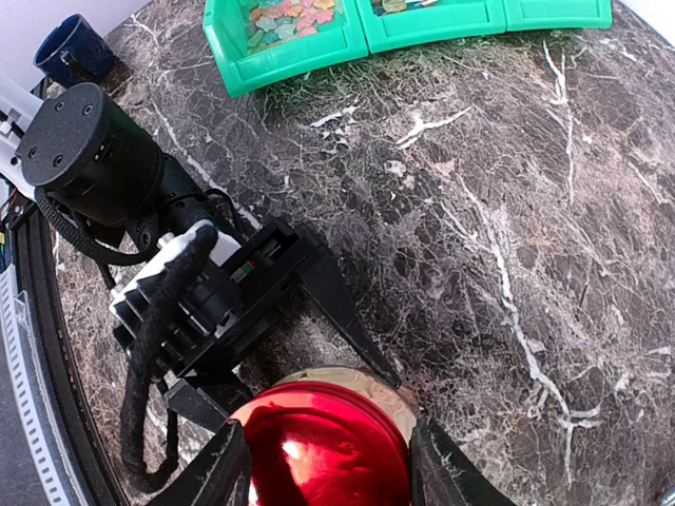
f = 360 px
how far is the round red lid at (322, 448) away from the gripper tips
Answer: 4 mm
